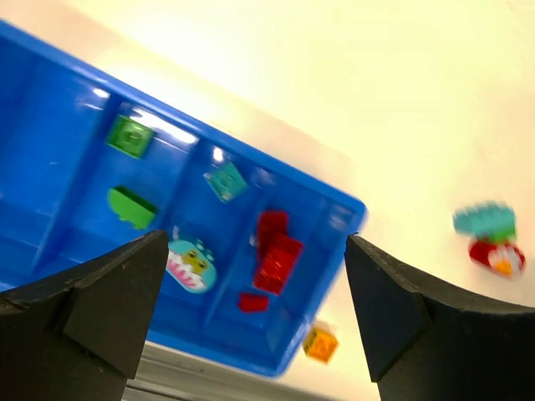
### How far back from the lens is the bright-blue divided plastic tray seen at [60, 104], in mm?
About 320 mm.

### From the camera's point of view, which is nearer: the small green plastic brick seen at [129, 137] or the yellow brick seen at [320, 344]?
The small green plastic brick.

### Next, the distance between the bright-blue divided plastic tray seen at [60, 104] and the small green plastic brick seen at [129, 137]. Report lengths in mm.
About 76 mm.

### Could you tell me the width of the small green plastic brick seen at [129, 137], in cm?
About 3.6 cm.

